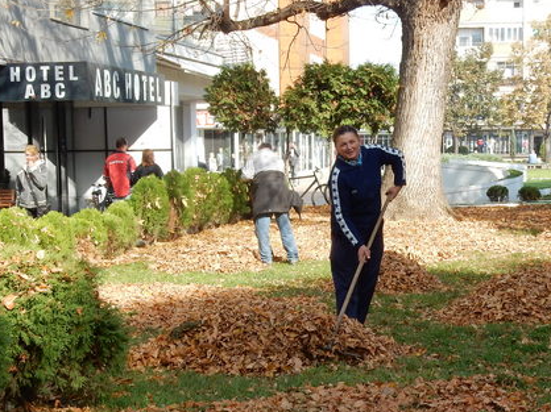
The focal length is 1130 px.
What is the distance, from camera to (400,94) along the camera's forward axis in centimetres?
2109

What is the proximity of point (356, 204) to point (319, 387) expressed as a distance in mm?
1927

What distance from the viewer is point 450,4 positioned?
20.3 meters

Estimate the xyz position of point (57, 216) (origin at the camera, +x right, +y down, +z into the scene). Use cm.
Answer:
(-295, 15, 1547)

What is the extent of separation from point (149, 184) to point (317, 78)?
9.73 metres

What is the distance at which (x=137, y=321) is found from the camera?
35.5 ft

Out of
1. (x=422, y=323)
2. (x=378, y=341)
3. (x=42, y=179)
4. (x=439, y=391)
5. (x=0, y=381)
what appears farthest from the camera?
(x=42, y=179)

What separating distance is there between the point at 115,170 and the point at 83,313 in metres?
14.0

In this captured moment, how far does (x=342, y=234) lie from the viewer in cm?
913

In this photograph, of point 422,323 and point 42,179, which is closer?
point 422,323

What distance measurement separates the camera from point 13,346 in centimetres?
662

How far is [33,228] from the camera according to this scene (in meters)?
13.7

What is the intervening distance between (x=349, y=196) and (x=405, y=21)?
40.5ft

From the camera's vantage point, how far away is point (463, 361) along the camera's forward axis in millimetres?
8743

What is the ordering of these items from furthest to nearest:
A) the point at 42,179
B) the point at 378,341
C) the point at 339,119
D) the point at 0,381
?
the point at 339,119 > the point at 42,179 > the point at 378,341 > the point at 0,381

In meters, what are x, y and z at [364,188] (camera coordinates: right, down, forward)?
(0.72, -0.14, 9.09)

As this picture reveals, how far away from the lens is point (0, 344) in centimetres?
616

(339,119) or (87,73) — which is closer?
(87,73)

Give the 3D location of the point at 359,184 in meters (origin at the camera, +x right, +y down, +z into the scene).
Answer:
(0.67, -0.17, 9.06)

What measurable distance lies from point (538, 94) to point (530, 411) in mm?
65450

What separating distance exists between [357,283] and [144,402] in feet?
8.13

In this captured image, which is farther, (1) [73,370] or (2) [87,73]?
(2) [87,73]

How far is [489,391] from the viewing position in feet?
24.4
